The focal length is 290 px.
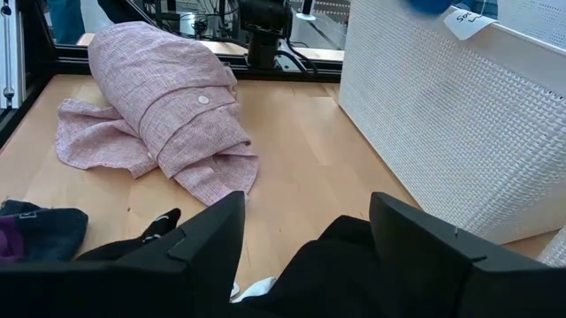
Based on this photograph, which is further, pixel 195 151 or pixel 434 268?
pixel 195 151

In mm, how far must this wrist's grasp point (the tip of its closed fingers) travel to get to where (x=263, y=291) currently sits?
146

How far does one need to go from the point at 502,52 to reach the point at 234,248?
10.73 inches

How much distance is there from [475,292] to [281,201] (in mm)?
280

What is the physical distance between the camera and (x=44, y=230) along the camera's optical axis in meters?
0.245

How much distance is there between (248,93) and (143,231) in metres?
0.319

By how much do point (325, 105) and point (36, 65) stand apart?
47.9 cm

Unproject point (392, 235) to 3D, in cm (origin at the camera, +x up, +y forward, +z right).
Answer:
(-2.4, 8.8, 3.3)

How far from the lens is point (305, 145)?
42.6 centimetres

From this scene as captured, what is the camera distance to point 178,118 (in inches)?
13.22

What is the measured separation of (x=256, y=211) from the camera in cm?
31.6

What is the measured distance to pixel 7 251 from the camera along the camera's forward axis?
233mm

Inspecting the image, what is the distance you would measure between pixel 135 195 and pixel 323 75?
1.429 ft

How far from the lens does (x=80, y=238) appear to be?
0.249 m

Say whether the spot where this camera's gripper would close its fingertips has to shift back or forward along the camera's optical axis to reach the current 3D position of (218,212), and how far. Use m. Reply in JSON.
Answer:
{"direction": "back", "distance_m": 0.026}

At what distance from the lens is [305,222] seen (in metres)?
0.317

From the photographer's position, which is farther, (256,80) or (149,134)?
(256,80)

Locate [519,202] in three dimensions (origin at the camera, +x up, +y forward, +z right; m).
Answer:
(-0.039, 0.257, 0.213)

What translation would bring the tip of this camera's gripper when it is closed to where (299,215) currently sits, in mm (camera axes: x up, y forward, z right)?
(-44, 214, 6)

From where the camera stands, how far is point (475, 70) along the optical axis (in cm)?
26.1

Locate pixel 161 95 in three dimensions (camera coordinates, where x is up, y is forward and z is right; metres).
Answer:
(0.077, 0.345, -0.149)

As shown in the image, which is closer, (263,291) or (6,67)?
(263,291)

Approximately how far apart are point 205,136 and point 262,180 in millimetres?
86

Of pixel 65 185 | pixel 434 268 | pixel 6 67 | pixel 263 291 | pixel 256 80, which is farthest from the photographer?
pixel 256 80

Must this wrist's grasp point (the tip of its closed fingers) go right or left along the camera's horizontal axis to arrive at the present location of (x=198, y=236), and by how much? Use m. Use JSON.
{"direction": "left", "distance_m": 0.031}

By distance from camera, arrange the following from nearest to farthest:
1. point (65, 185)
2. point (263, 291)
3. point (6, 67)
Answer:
point (263, 291) → point (65, 185) → point (6, 67)

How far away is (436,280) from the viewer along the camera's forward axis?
0.069 m
